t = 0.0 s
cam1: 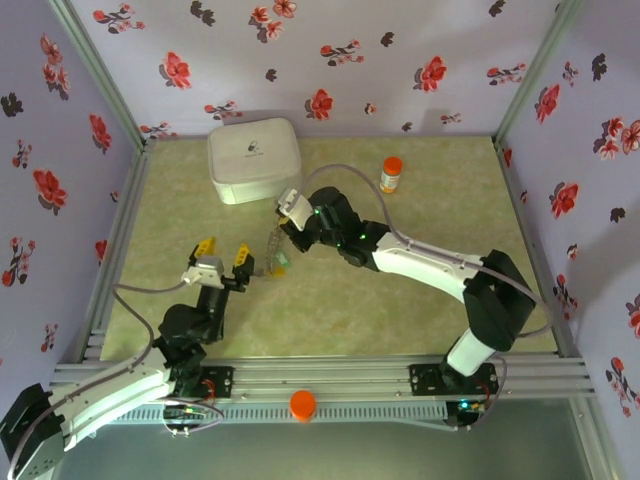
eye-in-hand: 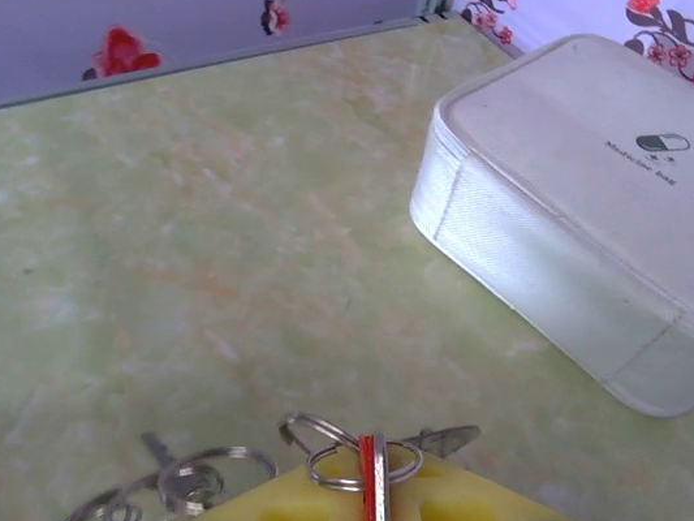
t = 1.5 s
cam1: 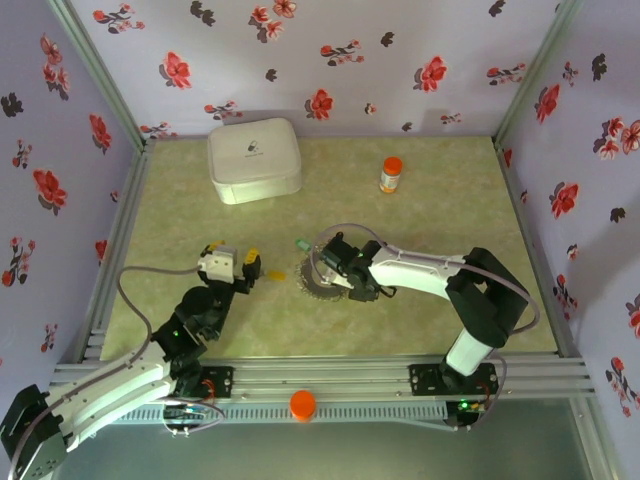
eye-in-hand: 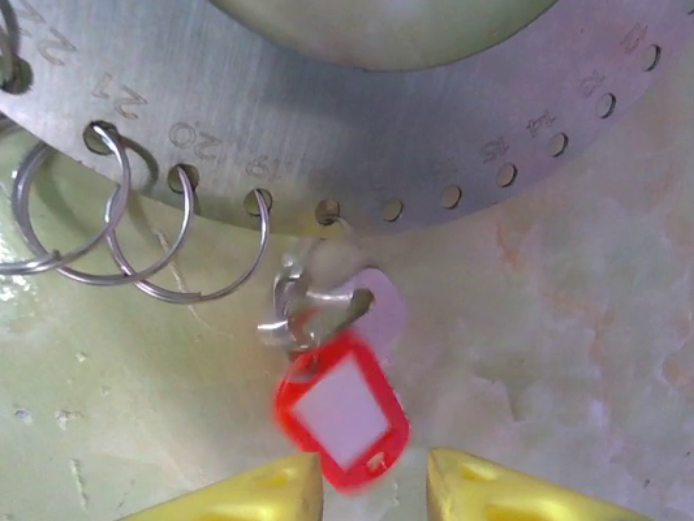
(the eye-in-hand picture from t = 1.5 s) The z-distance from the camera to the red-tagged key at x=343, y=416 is 100 mm.
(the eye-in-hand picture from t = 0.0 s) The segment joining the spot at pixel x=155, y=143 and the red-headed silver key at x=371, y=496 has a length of 421 mm.
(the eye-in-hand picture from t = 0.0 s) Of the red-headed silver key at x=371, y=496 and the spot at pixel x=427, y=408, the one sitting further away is the spot at pixel x=427, y=408.
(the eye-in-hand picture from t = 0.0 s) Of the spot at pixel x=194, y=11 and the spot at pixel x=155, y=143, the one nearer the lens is the spot at pixel x=155, y=143.
